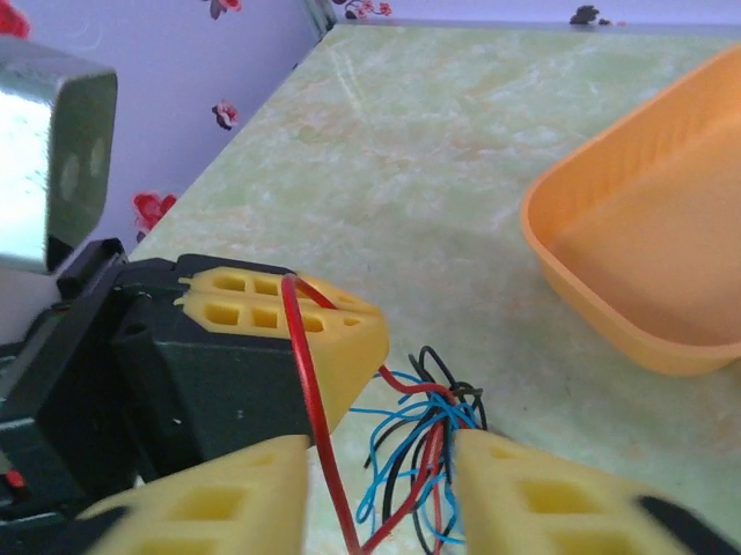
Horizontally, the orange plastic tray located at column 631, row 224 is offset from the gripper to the right.
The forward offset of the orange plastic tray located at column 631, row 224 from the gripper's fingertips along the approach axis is 26cm.
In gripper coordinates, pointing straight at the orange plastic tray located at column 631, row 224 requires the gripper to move down.
